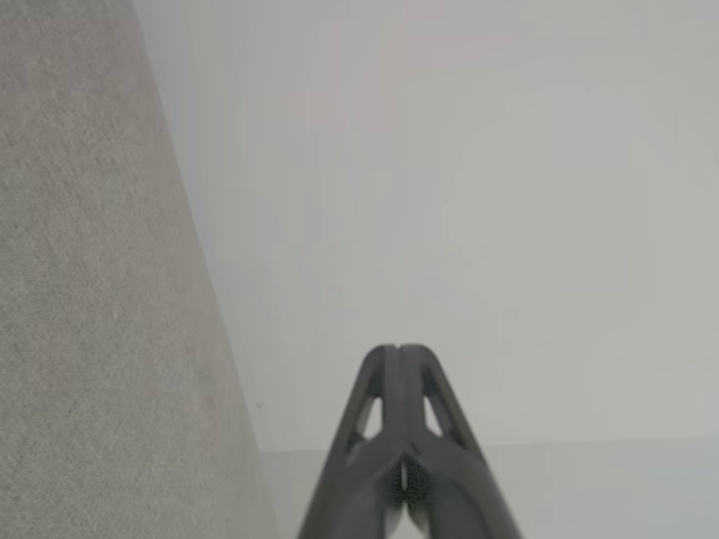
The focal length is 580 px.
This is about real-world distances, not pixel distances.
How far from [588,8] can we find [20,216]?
1.406 ft

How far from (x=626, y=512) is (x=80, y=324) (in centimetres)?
83.4

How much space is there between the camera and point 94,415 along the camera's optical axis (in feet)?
0.865

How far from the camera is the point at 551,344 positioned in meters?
0.651

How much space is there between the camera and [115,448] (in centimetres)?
27.6

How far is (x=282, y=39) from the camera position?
501 millimetres

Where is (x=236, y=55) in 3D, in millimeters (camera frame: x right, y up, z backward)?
(-109, 189, -513)

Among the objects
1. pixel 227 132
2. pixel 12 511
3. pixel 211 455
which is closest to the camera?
pixel 12 511

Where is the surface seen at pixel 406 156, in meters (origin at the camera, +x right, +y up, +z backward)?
(0.043, 0.109, -0.544)

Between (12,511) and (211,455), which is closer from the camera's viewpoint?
(12,511)

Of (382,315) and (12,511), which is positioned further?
(382,315)

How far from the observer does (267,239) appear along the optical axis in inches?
24.20

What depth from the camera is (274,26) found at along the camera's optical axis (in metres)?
0.496

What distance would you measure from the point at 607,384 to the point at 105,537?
58.2 centimetres

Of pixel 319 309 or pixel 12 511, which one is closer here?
pixel 12 511

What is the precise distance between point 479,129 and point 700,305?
317 millimetres

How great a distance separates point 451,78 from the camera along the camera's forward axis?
1.639 feet

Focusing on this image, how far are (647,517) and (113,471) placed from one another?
81.7 centimetres

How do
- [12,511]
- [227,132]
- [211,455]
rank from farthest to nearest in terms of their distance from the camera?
[227,132] → [211,455] → [12,511]

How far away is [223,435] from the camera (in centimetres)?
41.7

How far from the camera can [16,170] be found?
22.2 centimetres

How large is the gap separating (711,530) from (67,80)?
0.996 metres

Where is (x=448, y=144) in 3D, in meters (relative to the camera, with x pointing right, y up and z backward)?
(0.082, 0.118, -0.533)
